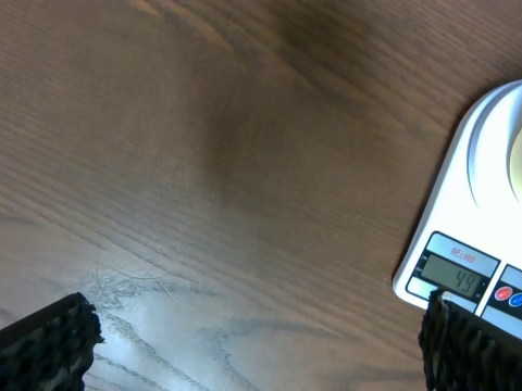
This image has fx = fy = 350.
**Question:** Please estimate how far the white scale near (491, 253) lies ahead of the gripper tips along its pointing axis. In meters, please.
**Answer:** 0.166

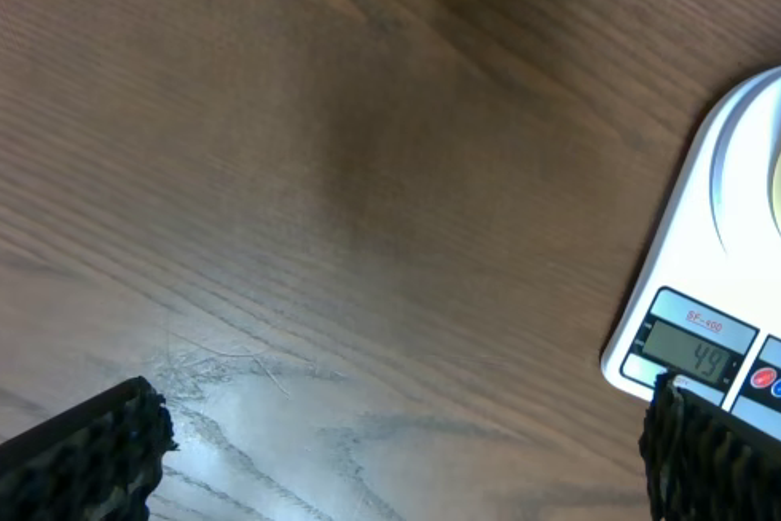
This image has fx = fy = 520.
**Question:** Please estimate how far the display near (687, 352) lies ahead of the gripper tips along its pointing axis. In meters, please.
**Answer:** 0.157

